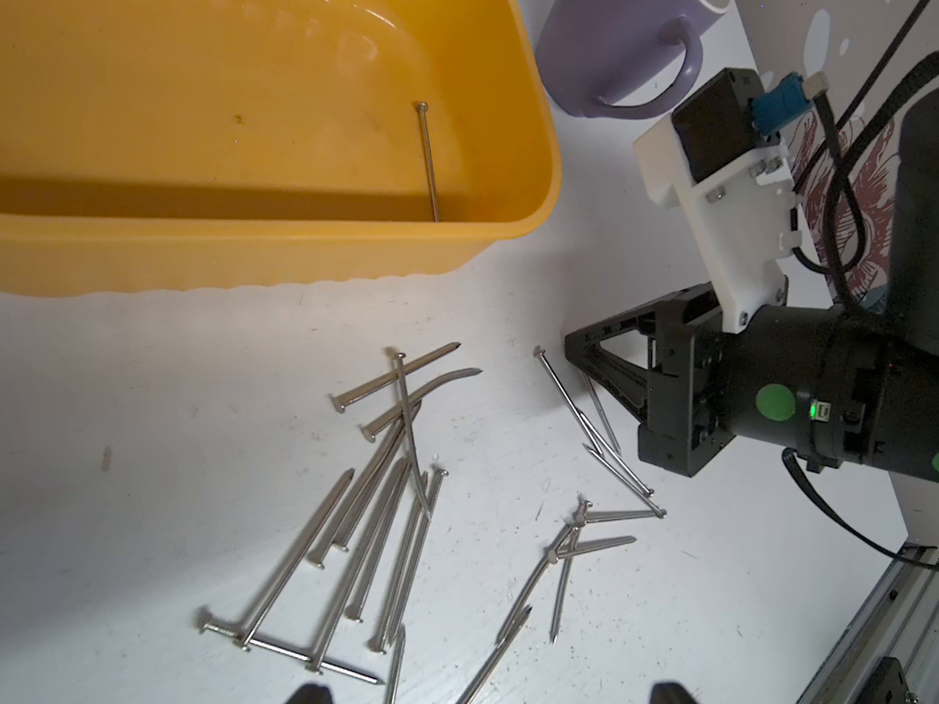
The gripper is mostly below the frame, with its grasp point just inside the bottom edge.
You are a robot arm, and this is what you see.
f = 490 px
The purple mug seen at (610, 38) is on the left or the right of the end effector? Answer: right
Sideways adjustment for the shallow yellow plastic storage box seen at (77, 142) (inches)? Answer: left 6.0
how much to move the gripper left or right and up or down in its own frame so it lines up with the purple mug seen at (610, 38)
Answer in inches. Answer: right 2.7 and up 5.8
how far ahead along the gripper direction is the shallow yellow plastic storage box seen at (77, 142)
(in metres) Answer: 0.139
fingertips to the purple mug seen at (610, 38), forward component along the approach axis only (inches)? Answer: 11.8
